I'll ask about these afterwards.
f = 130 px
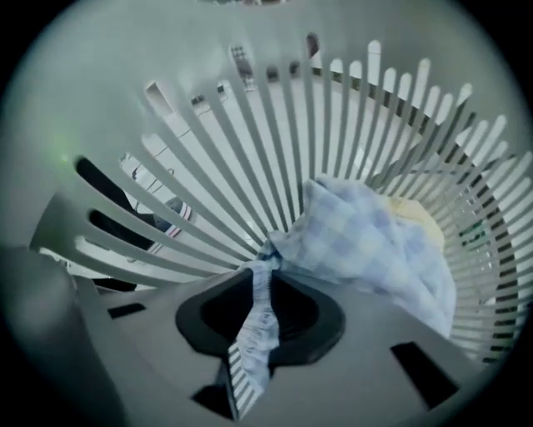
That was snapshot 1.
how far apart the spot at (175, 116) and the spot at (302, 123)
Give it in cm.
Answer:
213.0cm
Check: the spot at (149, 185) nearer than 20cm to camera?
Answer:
no
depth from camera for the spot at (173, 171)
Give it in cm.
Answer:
48.6cm
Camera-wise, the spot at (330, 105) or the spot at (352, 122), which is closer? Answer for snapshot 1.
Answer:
the spot at (330, 105)
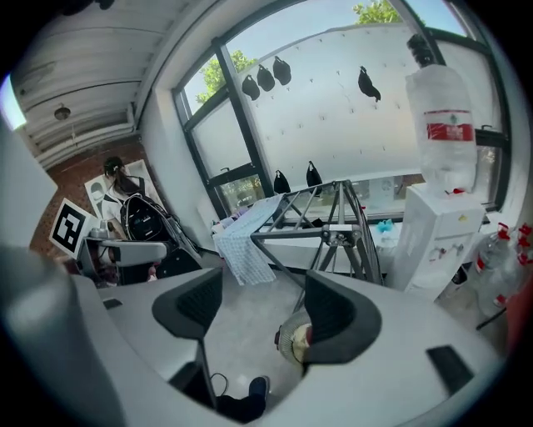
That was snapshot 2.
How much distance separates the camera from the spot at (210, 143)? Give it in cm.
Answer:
132.1cm
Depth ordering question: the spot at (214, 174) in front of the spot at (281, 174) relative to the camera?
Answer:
no
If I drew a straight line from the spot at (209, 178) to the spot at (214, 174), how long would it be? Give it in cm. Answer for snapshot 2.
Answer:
10.6cm
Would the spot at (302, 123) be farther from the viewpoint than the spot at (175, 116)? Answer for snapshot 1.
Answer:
no
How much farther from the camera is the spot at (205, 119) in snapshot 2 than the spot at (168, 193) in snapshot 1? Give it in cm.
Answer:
80.2cm
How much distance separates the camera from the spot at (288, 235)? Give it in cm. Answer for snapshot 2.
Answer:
35.3cm
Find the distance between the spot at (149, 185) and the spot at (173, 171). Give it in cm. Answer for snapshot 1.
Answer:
16.1cm
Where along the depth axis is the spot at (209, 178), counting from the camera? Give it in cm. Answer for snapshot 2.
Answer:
157.5cm
